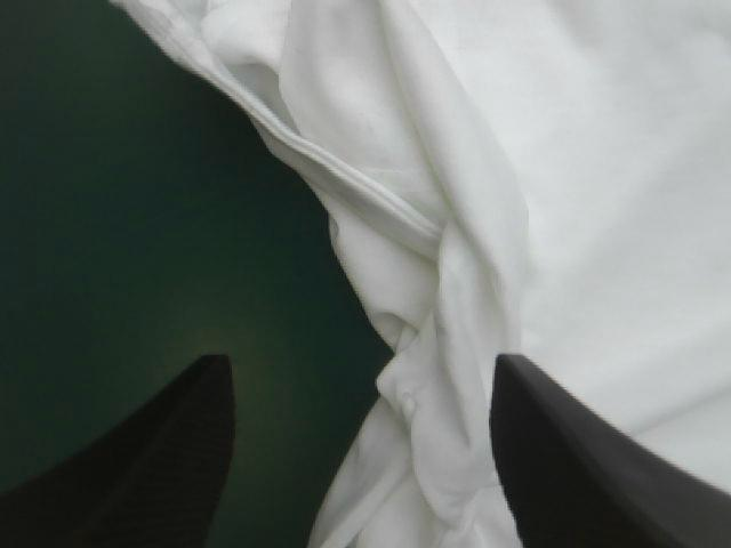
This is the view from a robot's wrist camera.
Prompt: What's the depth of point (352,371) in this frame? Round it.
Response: about 9 inches

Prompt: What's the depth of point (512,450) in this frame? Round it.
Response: about 4 inches

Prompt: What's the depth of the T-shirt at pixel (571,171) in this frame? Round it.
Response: about 8 inches

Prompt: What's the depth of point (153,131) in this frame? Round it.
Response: about 9 inches

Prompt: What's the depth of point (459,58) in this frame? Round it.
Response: about 8 inches

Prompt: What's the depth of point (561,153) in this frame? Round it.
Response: about 8 inches

